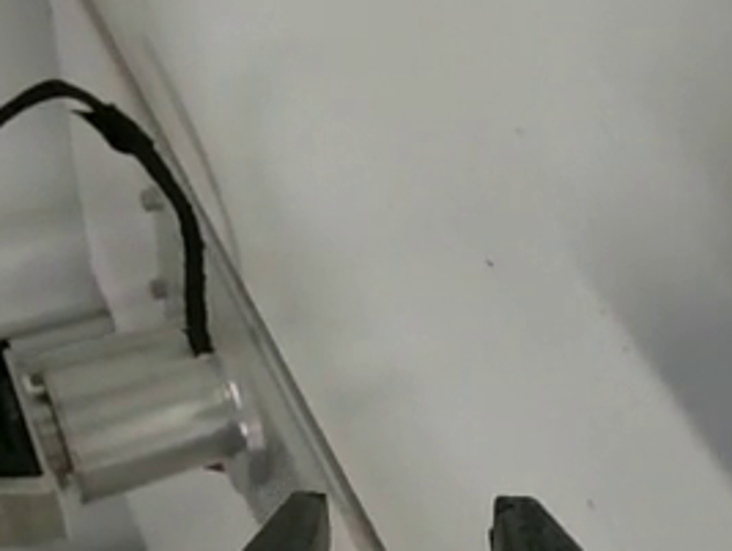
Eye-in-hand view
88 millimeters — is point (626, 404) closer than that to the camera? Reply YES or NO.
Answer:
NO
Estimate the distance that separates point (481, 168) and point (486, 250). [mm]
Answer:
roughly 19 millimeters
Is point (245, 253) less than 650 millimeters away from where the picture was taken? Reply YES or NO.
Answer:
YES
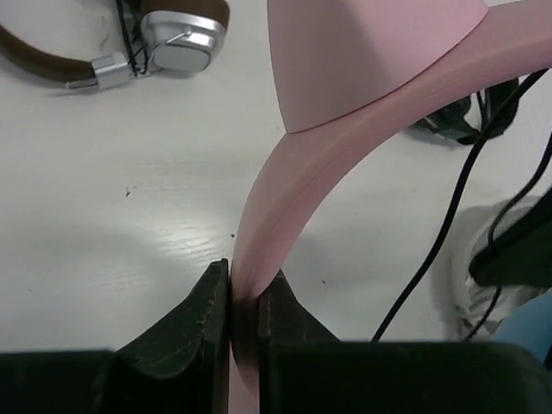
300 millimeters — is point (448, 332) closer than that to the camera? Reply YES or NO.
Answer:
NO
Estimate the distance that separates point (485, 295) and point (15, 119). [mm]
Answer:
roughly 494 millimeters
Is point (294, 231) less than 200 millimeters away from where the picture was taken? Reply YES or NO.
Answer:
YES
